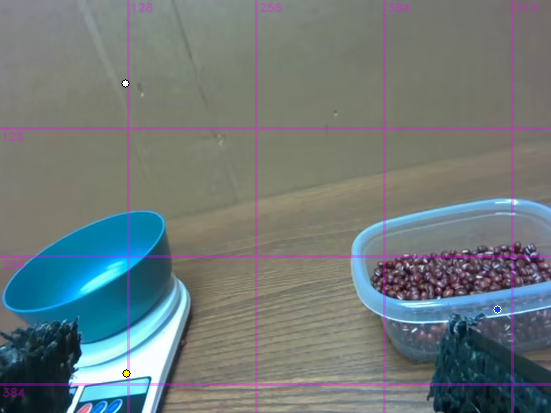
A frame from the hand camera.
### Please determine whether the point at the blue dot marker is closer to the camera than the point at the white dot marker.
Yes.

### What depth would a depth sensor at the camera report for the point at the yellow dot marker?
Maybe 325 mm.

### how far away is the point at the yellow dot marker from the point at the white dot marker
Roughly 445 mm in a straight line.

